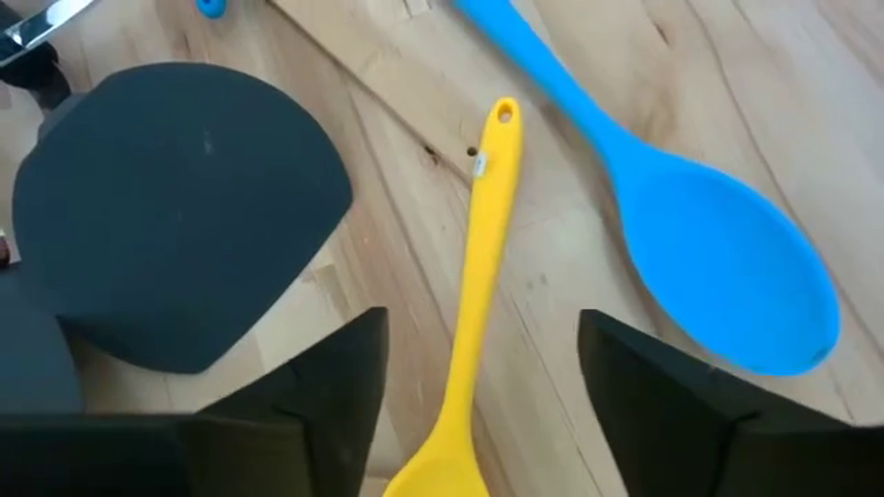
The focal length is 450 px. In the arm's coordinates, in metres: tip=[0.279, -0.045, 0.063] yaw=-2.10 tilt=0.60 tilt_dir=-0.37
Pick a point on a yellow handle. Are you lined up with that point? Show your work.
Yellow handle: pixel (477, 262)
Going straight down, the gripper lands at: (487, 336)
Error right in the image ≈ -0.004 m
Error up in the image ≈ 0.028 m
Image right, in the arm's axes = (cos(yaw), sin(yaw)) = (cos(-2.10), sin(-2.10)) = (-0.505, -0.863)
Image up, in the arm's axes = (-sin(yaw), cos(yaw)) = (0.863, -0.505)
Move = error right × image right + error up × image up = -0.004 × (-0.505, -0.863) + 0.028 × (0.863, -0.505) = (0.026, -0.011) m
Goal = tip + move = (0.279, -0.045) + (0.026, -0.011) = (0.305, -0.056) m
Length of the move = √(0.026² + (-0.011)²) = 0.028 m
Lined up (within 0.02 m)? 0.028 ≥ 0.02, so no
